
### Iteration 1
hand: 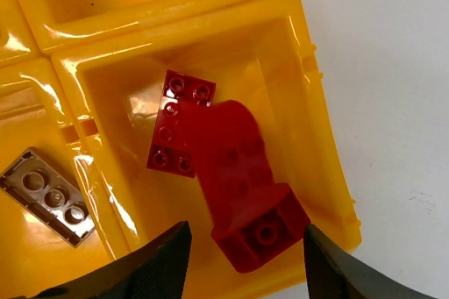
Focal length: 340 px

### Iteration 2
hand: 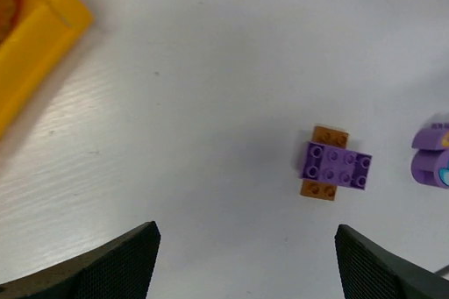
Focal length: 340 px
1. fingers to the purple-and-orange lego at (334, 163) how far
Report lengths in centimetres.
Close to 16.1 centimeters.

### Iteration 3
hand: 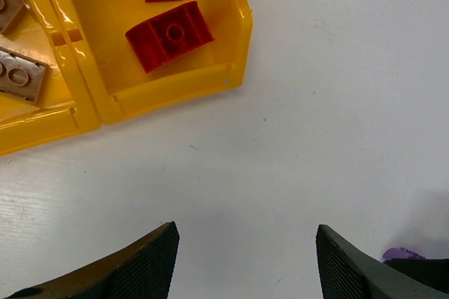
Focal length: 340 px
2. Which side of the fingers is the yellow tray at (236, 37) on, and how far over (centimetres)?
Probably 1.5 centimeters left.
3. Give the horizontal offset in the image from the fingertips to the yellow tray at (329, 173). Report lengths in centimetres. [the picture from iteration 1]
4.4 centimeters right, more or less.
